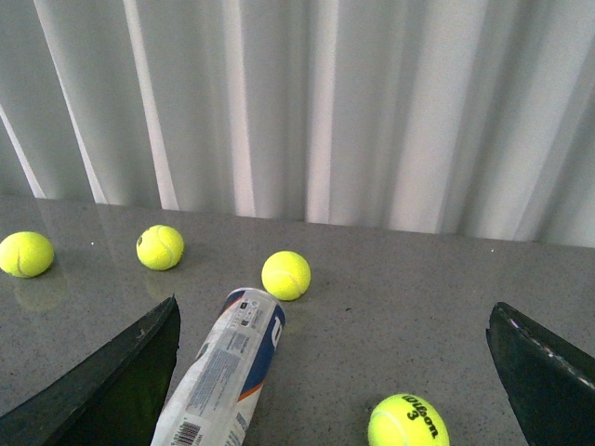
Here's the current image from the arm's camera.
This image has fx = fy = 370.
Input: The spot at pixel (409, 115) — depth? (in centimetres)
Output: Around 60 cm.
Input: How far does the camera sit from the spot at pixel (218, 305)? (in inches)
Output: Around 20 in.
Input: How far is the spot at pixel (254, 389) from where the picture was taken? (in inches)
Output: Around 14 in.
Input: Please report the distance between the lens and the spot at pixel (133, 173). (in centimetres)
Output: Around 75 cm.
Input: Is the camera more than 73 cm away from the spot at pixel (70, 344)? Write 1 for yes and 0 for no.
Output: 0
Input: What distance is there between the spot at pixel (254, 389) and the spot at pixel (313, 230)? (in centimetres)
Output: Around 39 cm.
